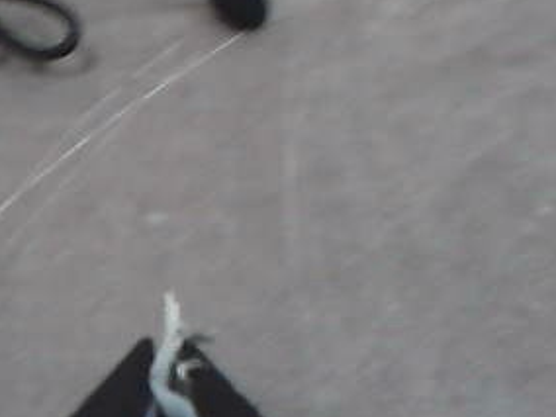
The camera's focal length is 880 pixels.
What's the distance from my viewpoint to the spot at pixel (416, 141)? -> Approx. 0.474 meters.
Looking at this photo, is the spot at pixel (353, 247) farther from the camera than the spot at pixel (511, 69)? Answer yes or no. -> No.
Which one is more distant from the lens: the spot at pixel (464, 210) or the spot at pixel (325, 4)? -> The spot at pixel (325, 4).
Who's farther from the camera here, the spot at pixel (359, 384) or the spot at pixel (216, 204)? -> The spot at pixel (216, 204).
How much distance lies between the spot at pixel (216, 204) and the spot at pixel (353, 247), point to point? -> Approx. 0.065 meters.
